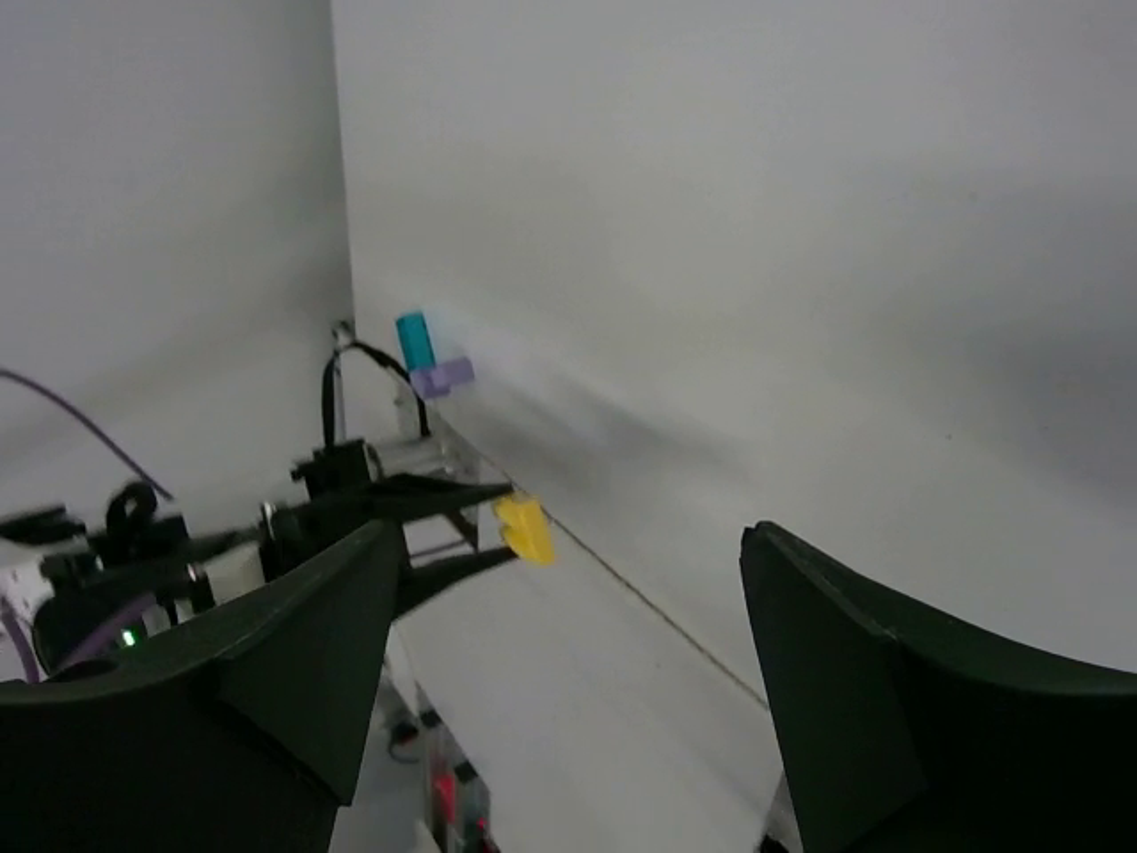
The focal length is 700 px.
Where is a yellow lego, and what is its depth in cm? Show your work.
Position in the image: (523, 519)
Opposite edges: (513, 496), (536, 562)
Span in the image = √((536 − 513)² + (562 − 496)²) = 70 px
Physical span ≈ 3.6 cm
Depth = focal length × physical span / span in the image = 700 × 3.6 / 70 = 36.0 cm
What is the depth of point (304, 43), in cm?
85.5
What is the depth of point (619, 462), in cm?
54.8
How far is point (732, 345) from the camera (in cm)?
42.5
